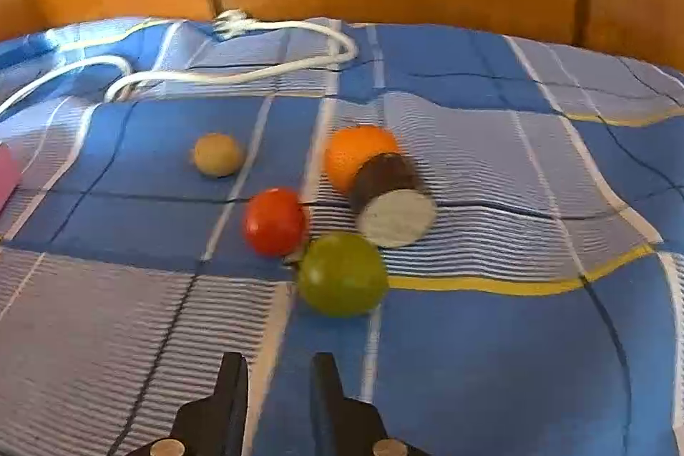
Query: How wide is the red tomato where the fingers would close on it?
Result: Around 1 inch, I'd say.
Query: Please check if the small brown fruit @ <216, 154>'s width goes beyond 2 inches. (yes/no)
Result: no
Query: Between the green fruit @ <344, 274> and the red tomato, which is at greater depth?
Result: The red tomato is further away.
